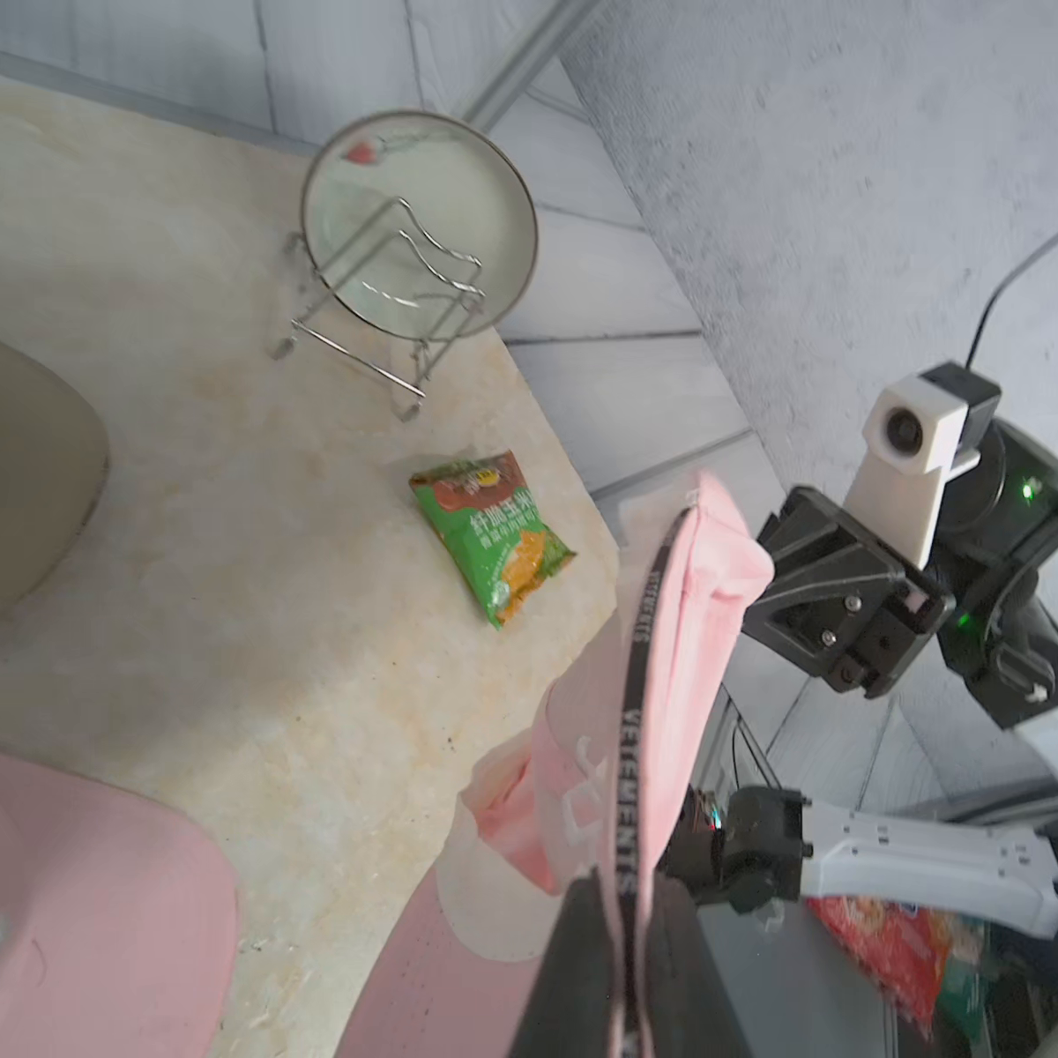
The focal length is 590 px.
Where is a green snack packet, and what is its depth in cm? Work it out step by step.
Location: (509, 553)
Edge pixels: (455, 461), (534, 590)
Size in pixels = √((534 − 455)² + (590 − 461)²) = 151 px
Actual size ≈ 12.9 cm
Distance = focal length × actual size ÷ size in pixels = 590 × 12.9 ÷ 151 = 50.4 cm
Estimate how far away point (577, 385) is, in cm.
75.8
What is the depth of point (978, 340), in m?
0.601
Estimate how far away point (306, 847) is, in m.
0.339
